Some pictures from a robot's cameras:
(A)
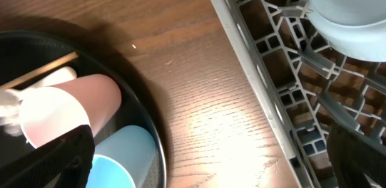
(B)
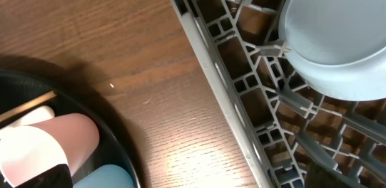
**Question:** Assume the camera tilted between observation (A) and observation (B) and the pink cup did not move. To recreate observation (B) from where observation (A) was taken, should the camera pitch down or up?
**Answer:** up

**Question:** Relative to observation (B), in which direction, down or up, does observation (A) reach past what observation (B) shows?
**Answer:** down

